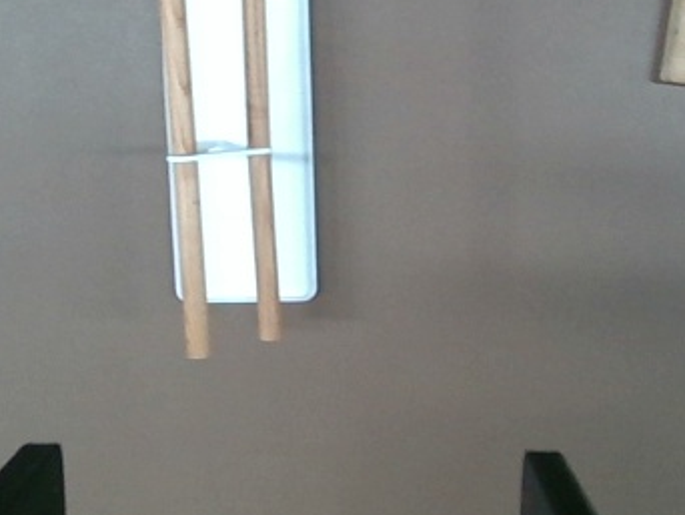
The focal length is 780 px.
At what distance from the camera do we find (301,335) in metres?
0.604

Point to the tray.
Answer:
(243, 133)

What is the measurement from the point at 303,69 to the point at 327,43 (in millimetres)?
28

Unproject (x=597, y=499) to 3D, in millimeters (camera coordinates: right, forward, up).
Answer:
(203, 629, -192)

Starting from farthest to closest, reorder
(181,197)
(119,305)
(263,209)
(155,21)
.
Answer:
(119,305), (155,21), (263,209), (181,197)

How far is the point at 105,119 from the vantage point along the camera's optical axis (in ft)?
1.872

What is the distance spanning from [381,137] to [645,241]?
215mm

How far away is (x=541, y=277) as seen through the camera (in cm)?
59.2

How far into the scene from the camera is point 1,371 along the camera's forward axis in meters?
0.613

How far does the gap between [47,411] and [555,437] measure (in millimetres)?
400

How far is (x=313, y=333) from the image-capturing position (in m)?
0.603

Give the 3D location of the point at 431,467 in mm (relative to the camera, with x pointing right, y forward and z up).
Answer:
(70, 626, -165)

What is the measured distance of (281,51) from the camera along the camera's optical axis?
542 millimetres

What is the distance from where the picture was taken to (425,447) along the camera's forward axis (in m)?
0.622

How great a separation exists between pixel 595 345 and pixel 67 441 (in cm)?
42.1

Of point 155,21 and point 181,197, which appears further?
point 155,21

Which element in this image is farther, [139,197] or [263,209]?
[139,197]

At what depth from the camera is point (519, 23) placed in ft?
1.811
